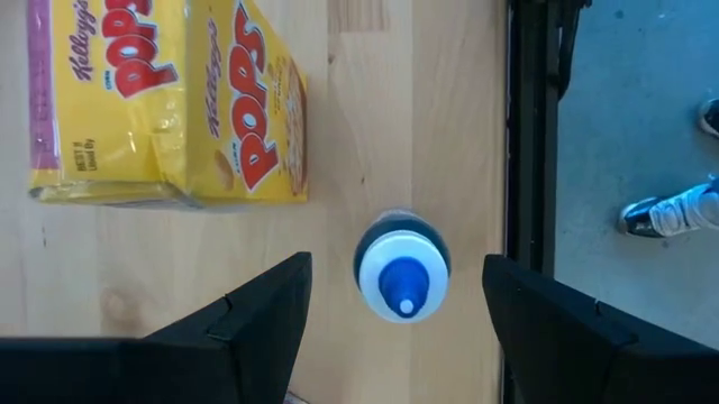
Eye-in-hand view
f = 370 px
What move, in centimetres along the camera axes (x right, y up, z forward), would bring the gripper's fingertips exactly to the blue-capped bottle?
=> (0.1, 0.1, -0.5)
